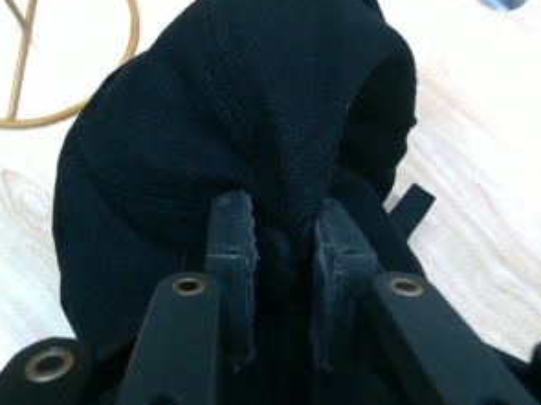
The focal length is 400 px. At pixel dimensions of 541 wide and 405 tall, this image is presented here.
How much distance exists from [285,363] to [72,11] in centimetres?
30.1

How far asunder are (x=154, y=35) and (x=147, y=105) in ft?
0.605

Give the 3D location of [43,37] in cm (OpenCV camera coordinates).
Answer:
(-16.5, -12.0, 27.4)

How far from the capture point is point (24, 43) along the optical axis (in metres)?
0.271

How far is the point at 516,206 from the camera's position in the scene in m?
0.295

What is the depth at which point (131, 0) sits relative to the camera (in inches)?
11.43

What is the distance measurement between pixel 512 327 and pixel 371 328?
0.837 feet

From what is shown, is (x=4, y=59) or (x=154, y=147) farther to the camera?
(x=4, y=59)

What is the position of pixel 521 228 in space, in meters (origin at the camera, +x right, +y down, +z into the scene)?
(0.174, 0.018, 0.292)

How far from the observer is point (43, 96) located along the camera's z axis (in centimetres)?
26.4

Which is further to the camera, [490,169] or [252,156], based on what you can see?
[490,169]

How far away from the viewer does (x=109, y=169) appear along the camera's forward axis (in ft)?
0.467

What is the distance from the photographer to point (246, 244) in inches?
3.25

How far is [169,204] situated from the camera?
132 millimetres

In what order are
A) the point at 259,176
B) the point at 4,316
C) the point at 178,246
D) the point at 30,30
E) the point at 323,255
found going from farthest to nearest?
the point at 30,30
the point at 4,316
the point at 178,246
the point at 259,176
the point at 323,255

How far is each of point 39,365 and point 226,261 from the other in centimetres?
3.6

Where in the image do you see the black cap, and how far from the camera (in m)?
[235, 123], 0.113 m

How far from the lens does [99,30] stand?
0.282 m
